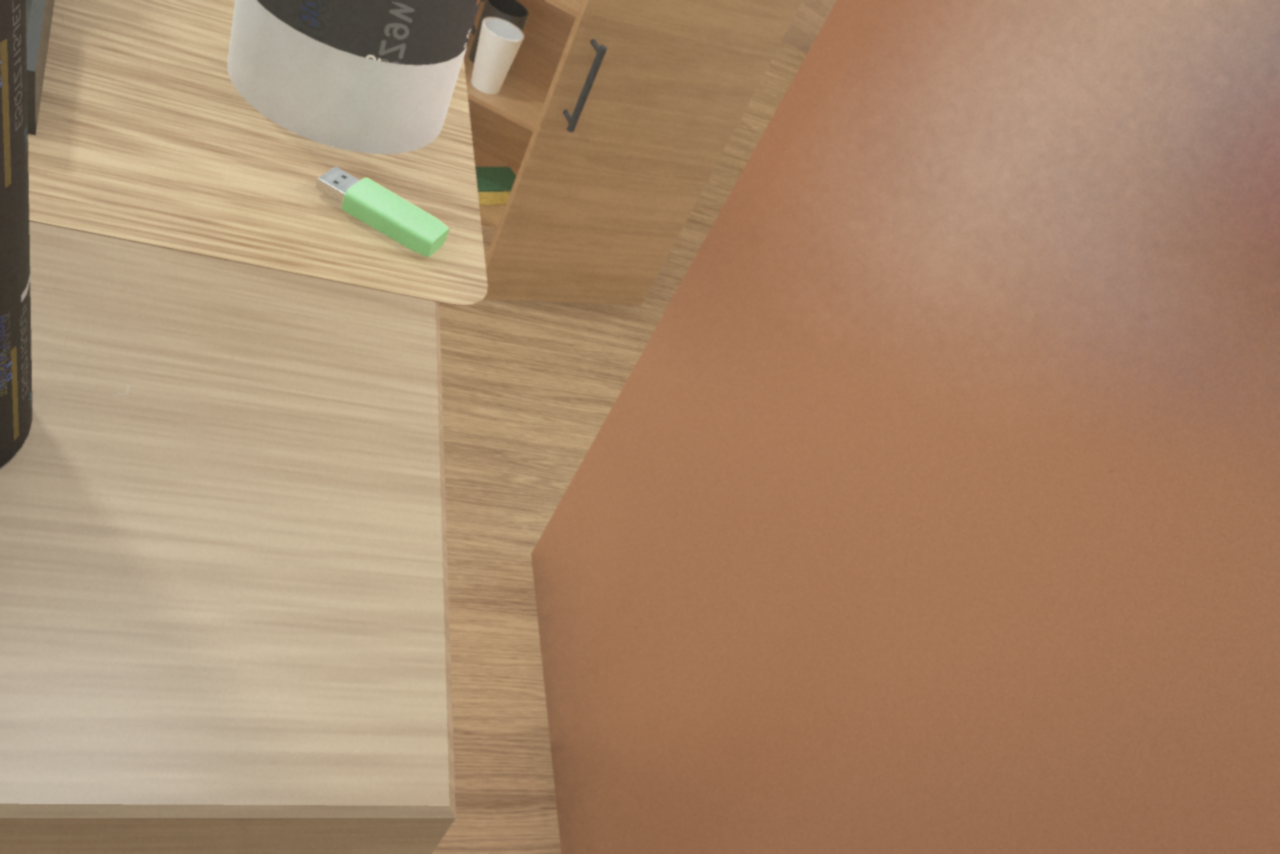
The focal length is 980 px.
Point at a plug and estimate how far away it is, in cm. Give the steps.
Pixel: (385, 211)
Edge pixels: (322, 175), (442, 245)
Apparent size = √((442 − 322)² + (245 − 175)²) = 139 px
Real size ≈ 5.1 cm
Depth = focal length × real size / apparent size = 980 × 5.1 / 139 = 36.0 cm
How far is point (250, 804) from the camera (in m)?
0.211
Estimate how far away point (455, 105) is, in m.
0.441
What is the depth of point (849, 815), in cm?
62.2
